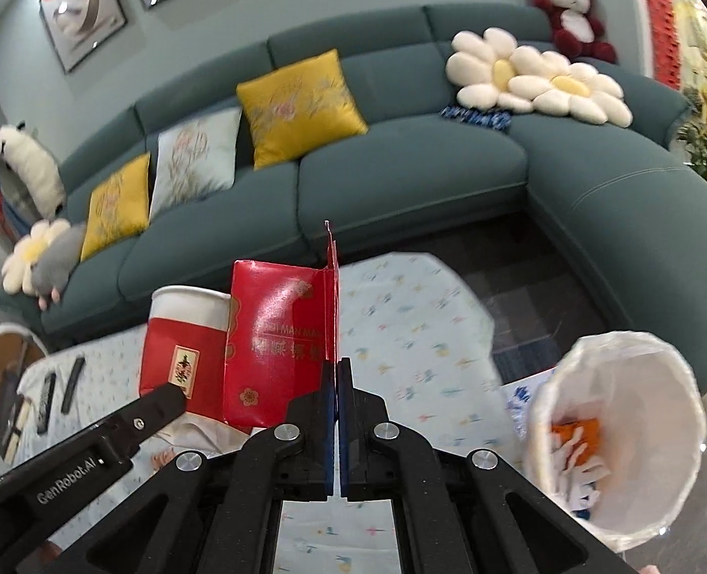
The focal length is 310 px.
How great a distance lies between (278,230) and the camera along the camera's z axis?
2.787 feet

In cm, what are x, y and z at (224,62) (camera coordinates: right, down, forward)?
(-55.2, -100.1, 103.7)

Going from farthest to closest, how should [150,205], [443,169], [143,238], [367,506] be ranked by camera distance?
[150,205] → [143,238] → [443,169] → [367,506]

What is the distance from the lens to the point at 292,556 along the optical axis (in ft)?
0.757

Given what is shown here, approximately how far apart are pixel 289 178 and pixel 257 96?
43.2cm

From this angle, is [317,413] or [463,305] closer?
[317,413]

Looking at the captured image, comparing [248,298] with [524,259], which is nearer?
[248,298]

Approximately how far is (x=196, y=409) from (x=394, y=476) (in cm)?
11.9

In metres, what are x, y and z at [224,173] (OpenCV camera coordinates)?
(-0.457, -0.410, 1.010)

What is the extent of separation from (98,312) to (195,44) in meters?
1.273

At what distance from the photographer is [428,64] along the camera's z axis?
3.484 ft

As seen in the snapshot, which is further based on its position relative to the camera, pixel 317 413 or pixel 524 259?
pixel 524 259

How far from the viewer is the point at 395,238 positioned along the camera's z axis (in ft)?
2.980

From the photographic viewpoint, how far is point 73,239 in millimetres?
1036

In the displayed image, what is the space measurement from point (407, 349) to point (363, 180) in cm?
58.1

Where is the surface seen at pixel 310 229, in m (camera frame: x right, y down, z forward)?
(-0.116, -0.158, 0.848)

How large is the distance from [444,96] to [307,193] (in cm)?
76.1

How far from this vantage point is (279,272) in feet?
0.517

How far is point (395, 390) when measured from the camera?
348 mm

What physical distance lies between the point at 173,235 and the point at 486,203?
994 mm

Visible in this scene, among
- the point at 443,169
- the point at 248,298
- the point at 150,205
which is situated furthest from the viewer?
the point at 150,205

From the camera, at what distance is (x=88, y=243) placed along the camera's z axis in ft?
3.370

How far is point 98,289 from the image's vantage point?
90.0 cm
